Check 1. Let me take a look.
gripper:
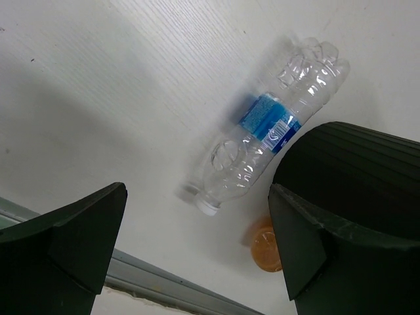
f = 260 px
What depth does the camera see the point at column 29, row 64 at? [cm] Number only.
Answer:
21.8
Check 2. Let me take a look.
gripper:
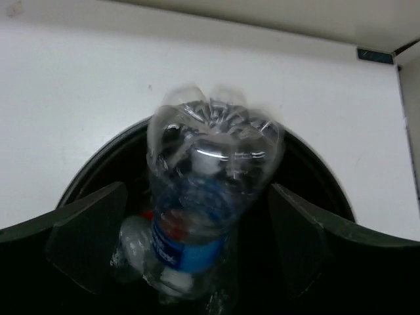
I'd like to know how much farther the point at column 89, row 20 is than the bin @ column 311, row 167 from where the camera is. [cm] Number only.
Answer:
25.8
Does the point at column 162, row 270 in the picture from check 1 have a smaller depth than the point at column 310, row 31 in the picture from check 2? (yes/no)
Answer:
Yes.
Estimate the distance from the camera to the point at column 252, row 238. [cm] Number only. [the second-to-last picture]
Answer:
42.3
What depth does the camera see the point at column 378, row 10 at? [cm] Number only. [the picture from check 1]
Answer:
32.2
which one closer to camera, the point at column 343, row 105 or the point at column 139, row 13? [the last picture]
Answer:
point at column 139, row 13
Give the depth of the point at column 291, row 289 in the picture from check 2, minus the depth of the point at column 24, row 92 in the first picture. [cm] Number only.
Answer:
-11.5
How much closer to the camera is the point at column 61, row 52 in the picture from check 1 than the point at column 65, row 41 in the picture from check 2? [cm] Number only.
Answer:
23.1
